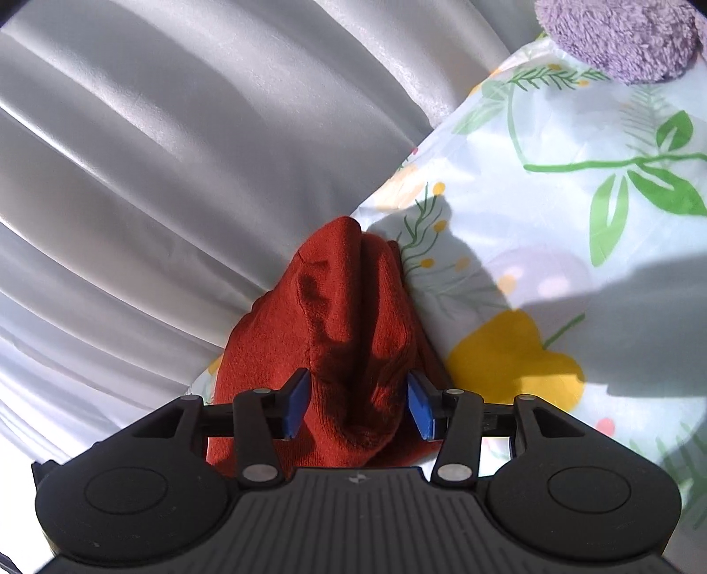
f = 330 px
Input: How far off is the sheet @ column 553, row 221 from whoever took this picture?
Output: Approximately 154 mm.
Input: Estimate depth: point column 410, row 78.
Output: 343 mm.
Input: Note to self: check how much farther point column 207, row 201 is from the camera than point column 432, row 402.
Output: Just about 321 mm.
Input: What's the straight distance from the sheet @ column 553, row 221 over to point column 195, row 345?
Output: Estimated: 614 mm.
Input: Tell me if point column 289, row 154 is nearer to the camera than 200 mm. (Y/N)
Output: N.
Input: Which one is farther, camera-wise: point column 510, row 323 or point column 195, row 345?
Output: Point column 195, row 345 lies farther out.
